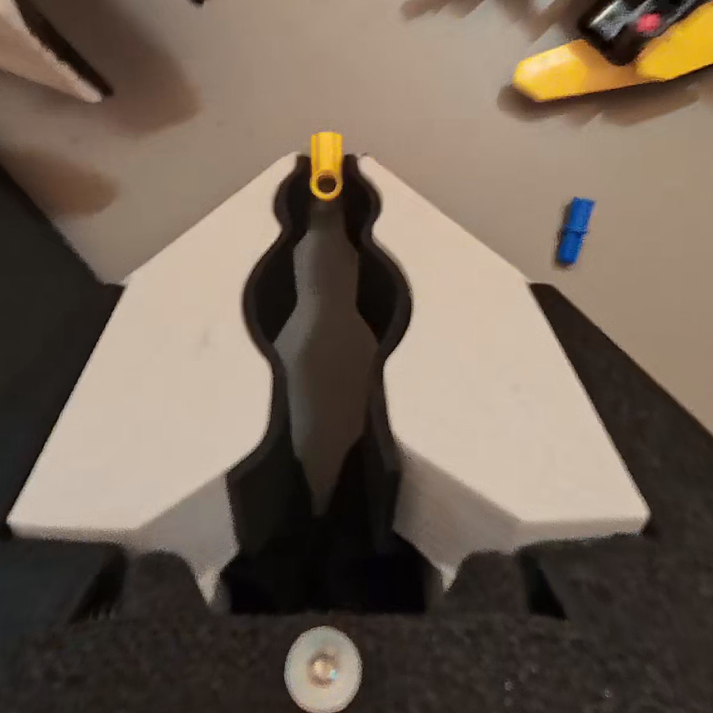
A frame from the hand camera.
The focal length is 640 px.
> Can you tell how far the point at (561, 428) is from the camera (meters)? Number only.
0.077
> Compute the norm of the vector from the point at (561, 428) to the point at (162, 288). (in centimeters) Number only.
5.8
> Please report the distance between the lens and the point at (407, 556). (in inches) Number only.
6.3
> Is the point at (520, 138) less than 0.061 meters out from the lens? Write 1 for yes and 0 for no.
0
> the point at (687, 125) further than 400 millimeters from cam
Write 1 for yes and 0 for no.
0
